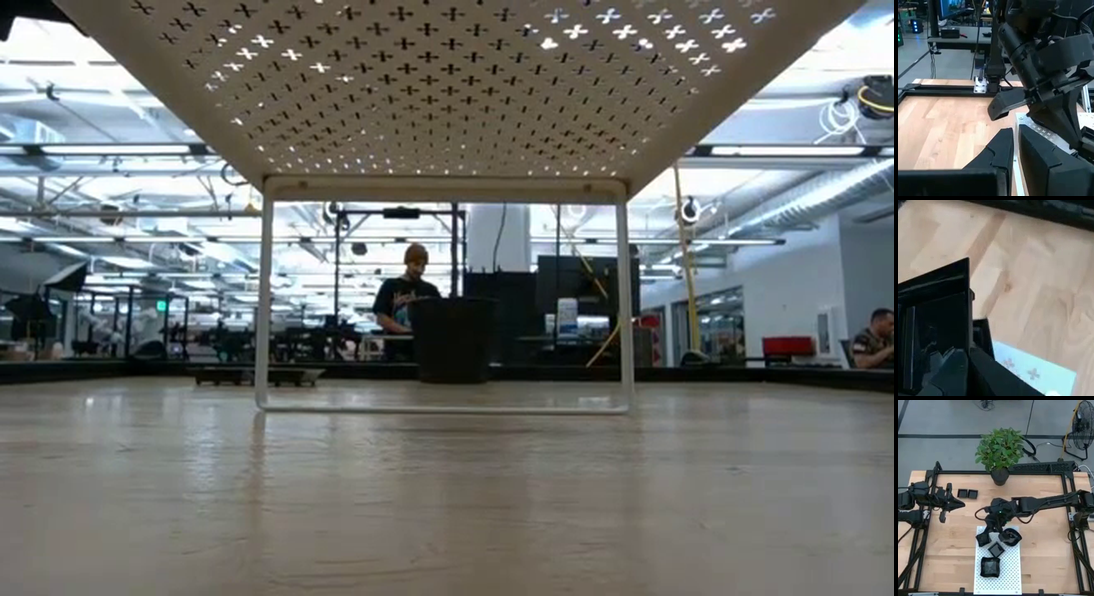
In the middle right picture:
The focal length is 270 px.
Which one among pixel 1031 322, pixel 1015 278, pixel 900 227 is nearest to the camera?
pixel 1031 322

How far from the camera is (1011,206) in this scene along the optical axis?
469mm

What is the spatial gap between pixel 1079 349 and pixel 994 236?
21.2 cm

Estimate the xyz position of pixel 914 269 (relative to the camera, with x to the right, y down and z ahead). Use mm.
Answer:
(-120, -43, 384)

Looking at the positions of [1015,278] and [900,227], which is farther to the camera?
[900,227]

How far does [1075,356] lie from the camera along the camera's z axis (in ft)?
1.08

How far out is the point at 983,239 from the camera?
1.421ft

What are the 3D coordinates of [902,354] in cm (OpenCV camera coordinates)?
(-4.8, 3.0, 13.2)

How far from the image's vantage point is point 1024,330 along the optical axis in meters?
0.34

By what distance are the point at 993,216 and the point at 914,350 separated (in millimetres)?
375

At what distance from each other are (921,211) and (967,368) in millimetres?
440

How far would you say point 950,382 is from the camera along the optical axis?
0.07m

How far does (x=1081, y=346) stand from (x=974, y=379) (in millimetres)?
273

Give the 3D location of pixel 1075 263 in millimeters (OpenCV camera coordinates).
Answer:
(108, -48, 416)

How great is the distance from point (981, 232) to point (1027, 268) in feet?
0.34

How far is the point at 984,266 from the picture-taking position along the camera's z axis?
399mm

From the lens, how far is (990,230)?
0.45 meters

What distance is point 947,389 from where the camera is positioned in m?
0.07

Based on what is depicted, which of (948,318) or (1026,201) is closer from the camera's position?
(948,318)

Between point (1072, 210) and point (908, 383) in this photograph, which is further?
point (1072, 210)

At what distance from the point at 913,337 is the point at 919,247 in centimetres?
30.5

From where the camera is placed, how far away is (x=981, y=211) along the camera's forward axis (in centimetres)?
47.4

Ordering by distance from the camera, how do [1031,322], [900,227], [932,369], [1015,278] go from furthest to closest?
[900,227]
[1015,278]
[1031,322]
[932,369]
